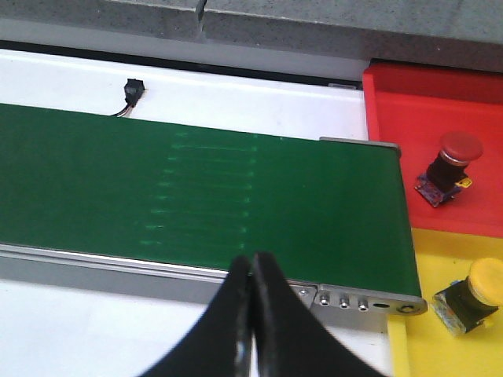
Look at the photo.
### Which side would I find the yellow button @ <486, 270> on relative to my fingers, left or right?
right

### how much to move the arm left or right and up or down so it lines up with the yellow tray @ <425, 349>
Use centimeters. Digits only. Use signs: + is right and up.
[14.2, -17.5]

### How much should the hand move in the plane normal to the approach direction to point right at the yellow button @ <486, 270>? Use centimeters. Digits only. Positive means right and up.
[17.3, -9.5]

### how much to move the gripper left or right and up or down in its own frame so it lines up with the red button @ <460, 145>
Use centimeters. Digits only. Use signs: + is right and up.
[19.3, -2.8]

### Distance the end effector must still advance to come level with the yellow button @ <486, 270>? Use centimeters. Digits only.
15.3

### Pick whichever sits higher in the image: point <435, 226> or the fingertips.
point <435, 226>

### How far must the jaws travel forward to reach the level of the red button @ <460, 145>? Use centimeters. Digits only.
25.8

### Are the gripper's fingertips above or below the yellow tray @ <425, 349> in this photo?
above

